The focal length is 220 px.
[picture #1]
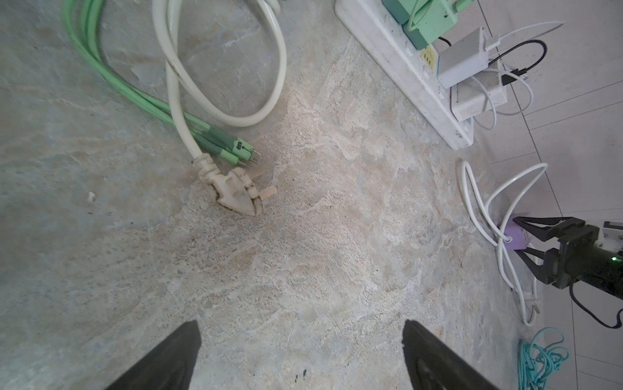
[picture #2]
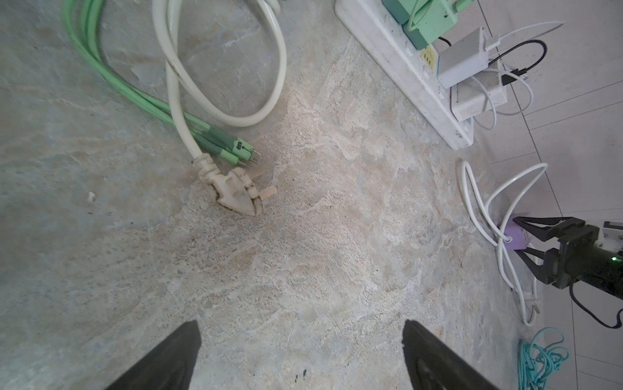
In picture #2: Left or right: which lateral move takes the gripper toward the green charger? right
